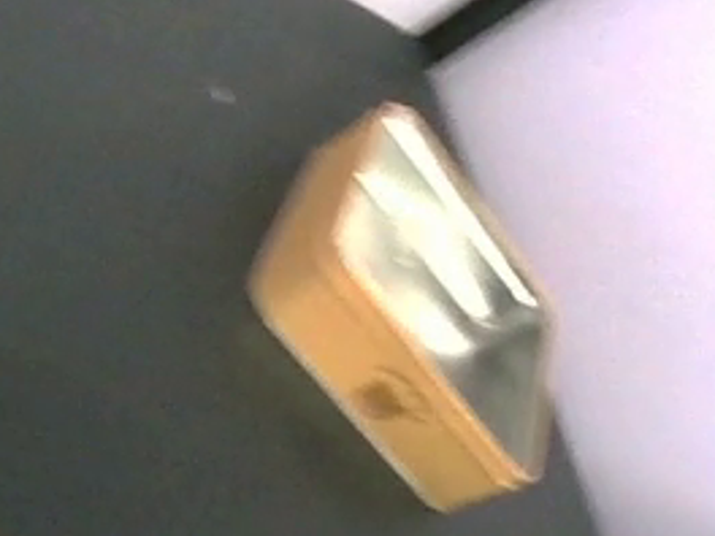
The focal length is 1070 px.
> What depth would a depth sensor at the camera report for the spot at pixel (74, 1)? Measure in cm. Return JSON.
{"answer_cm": 54.3}
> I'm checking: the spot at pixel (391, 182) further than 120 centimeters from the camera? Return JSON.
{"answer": false}
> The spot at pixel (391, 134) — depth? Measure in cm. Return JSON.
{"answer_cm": 68.0}
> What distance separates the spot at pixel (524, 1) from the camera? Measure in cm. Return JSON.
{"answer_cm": 92.3}
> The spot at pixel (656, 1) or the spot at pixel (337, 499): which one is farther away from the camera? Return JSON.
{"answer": "spot at pixel (656, 1)"}
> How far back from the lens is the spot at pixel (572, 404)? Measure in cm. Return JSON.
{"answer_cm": 85.6}
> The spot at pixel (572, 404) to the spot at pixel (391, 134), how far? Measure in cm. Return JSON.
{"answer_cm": 29.9}
